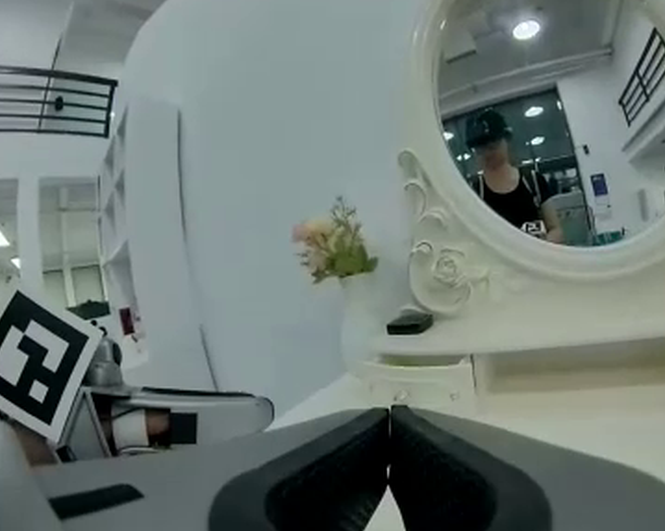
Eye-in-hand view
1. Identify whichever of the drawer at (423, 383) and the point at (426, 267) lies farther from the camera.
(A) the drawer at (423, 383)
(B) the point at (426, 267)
B
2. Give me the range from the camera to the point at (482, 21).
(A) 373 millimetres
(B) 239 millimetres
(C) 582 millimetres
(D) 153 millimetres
A
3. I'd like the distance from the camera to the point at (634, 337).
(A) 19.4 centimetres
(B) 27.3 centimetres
A
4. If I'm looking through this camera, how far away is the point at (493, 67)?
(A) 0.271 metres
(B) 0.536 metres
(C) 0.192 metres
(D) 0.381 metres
D
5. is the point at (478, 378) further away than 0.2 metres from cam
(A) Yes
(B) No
A
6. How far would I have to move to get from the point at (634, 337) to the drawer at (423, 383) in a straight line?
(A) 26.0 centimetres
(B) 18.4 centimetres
A
